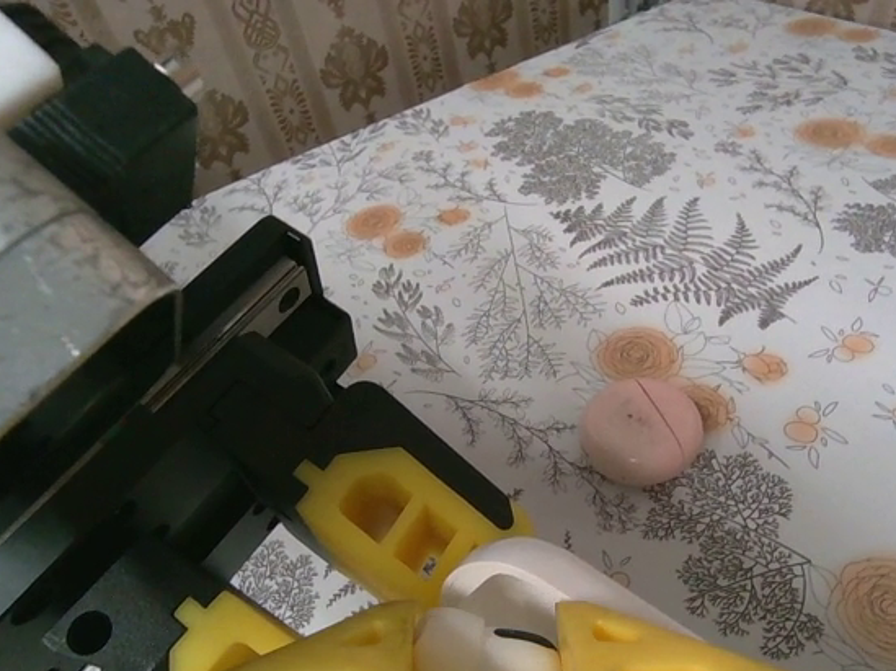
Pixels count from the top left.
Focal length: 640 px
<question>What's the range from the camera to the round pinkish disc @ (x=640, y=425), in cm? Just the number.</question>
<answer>25</answer>
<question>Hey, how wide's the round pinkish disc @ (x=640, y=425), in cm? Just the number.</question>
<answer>5</answer>
